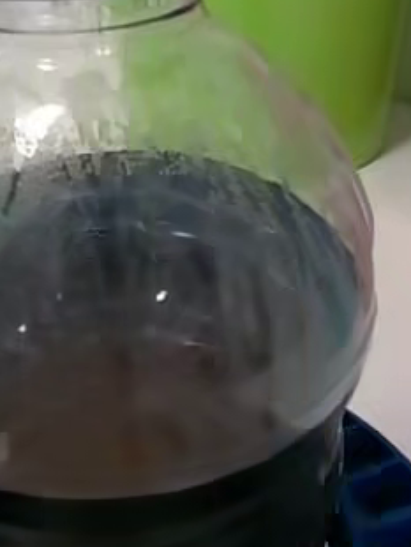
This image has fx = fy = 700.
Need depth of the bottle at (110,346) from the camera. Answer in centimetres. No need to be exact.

Approximately 8 cm.

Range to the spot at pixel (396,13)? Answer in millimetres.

Estimated at 328 mm.

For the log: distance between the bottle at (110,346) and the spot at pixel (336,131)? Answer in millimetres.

286 mm

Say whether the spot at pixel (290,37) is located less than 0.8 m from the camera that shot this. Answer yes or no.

yes

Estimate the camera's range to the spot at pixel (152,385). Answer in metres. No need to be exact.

0.08 m.

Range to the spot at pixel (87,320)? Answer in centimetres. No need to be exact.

It's roughly 8 cm from the lens.

